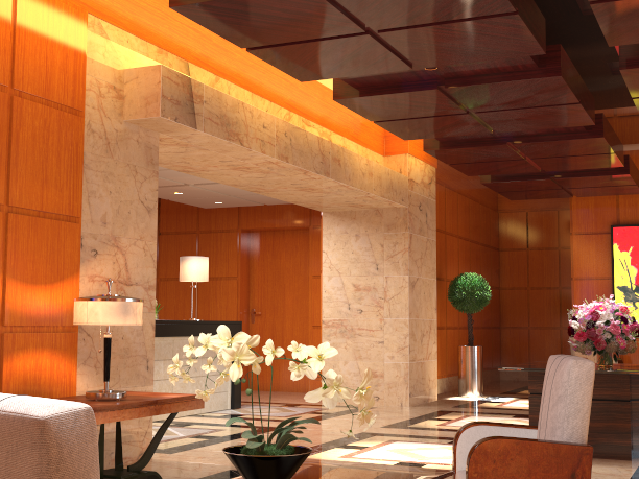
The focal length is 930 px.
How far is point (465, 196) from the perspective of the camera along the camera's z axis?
16994 millimetres

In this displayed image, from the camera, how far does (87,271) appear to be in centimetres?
694

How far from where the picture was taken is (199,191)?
1279 cm

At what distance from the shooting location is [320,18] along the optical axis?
6.57 meters

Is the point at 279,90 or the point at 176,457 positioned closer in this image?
the point at 176,457

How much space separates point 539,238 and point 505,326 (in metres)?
1.92

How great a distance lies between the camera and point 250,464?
3.29 metres

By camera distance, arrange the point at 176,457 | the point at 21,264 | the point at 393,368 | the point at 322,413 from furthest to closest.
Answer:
the point at 393,368
the point at 322,413
the point at 176,457
the point at 21,264

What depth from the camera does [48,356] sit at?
645cm

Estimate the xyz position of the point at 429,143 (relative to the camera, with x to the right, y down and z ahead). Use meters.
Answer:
(1.37, -1.20, 11.58)

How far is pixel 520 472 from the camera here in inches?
167

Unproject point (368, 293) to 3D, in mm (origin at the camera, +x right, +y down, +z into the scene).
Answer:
(679, 761, 12999)

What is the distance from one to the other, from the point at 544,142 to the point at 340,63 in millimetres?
4175

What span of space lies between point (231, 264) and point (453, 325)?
13.0ft

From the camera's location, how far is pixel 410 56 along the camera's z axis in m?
7.52

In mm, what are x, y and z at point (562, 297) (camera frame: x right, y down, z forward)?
(4865, 1172, 18685)

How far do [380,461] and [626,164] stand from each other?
299 inches

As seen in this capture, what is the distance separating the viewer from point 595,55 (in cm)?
1054

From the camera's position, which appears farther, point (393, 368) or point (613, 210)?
point (613, 210)

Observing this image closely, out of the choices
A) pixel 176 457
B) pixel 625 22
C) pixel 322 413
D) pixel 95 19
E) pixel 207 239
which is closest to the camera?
pixel 625 22

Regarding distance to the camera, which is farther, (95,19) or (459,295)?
(459,295)

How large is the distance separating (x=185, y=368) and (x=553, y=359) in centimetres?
700

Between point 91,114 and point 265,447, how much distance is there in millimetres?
4313
